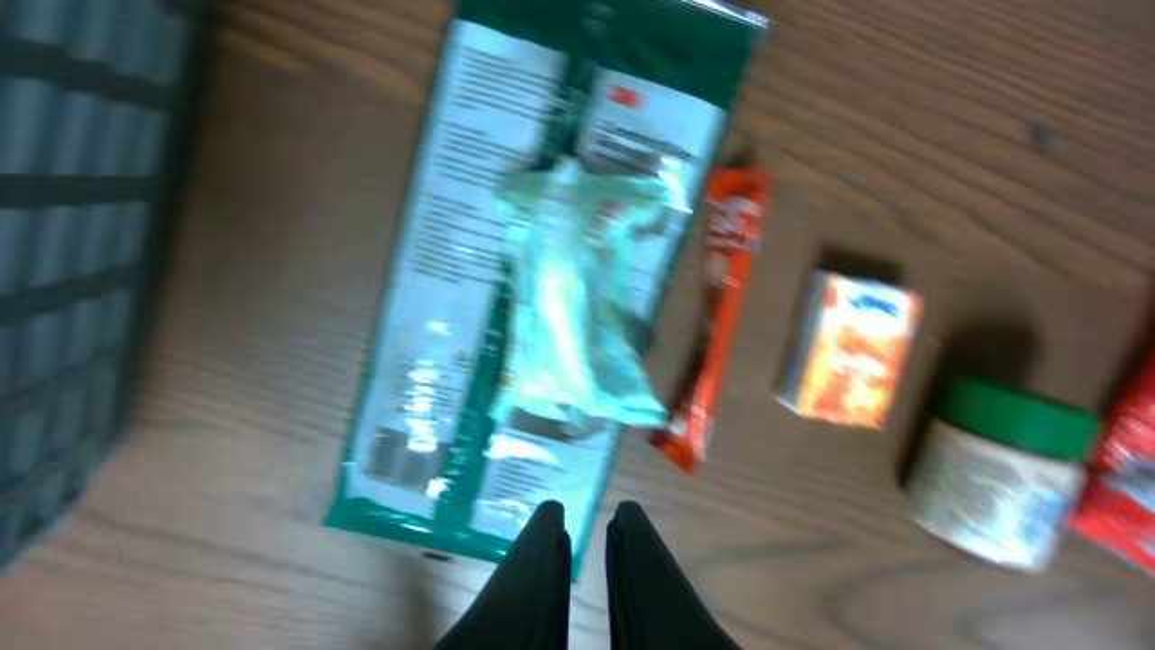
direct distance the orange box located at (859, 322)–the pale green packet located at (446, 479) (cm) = 22
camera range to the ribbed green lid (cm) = 28
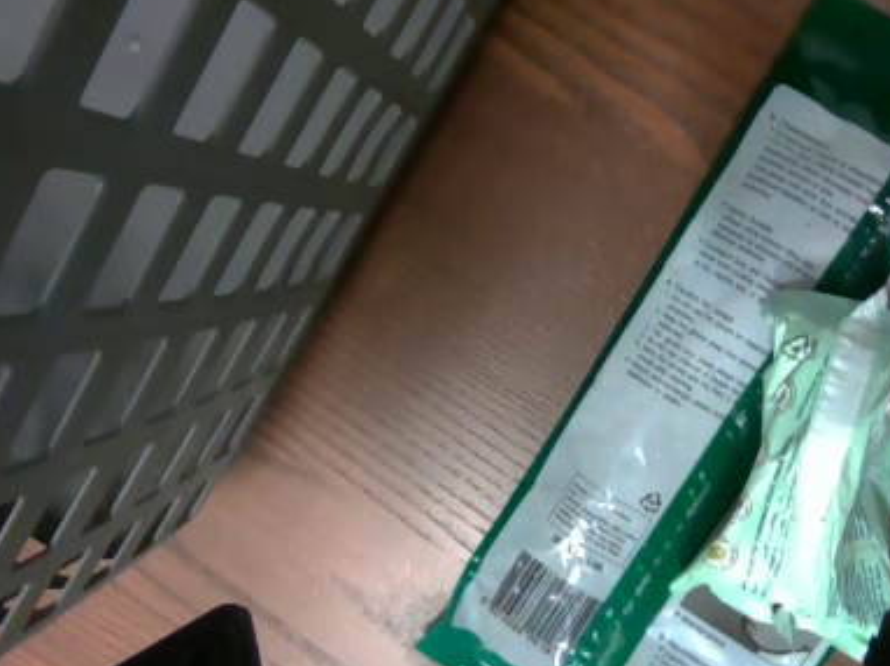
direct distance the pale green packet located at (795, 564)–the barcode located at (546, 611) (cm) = 10
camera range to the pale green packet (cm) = 24
